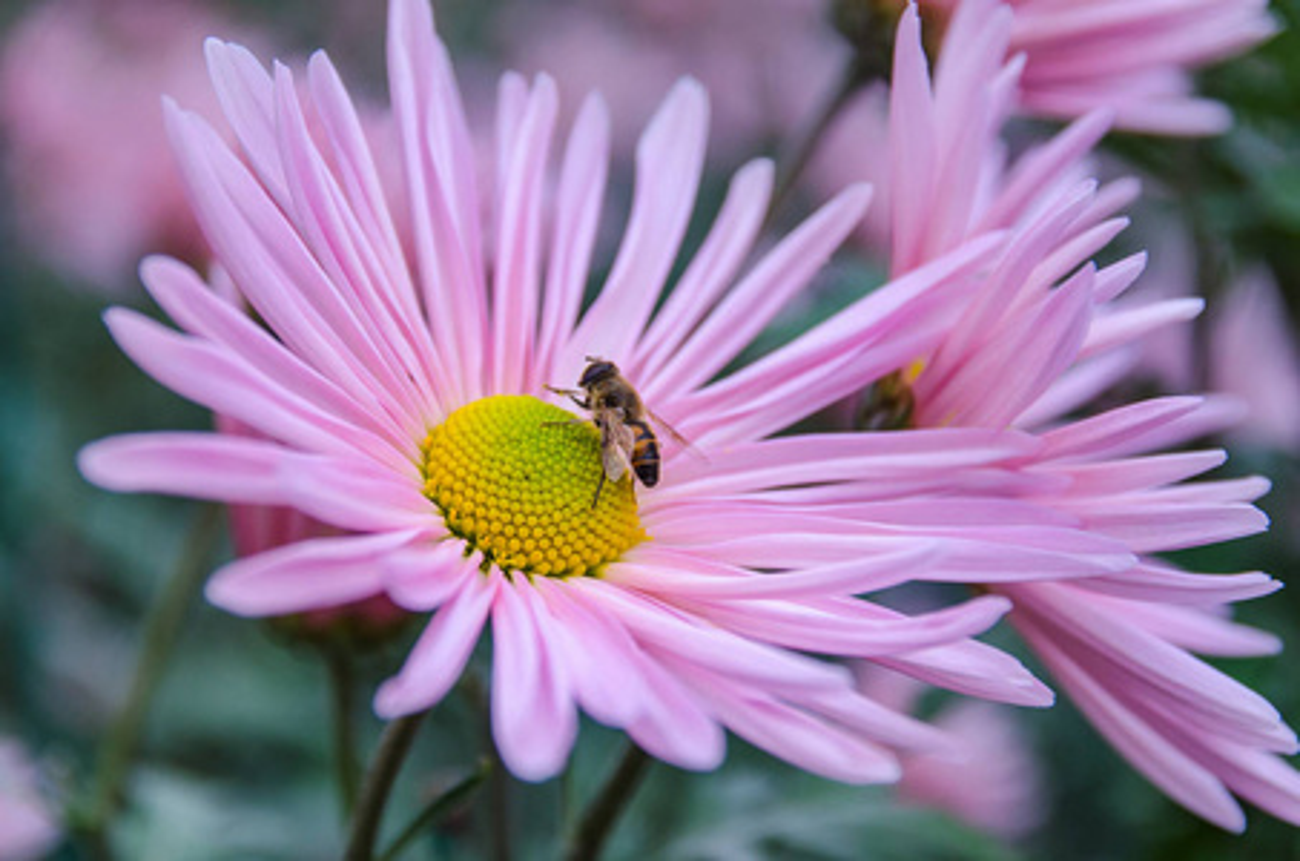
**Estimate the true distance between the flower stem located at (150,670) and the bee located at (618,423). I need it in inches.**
3.1 inches

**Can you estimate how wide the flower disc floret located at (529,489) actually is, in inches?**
0.8 inches

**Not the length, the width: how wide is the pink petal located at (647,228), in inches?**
0.2 inches

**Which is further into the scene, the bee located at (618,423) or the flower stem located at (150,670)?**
The flower stem

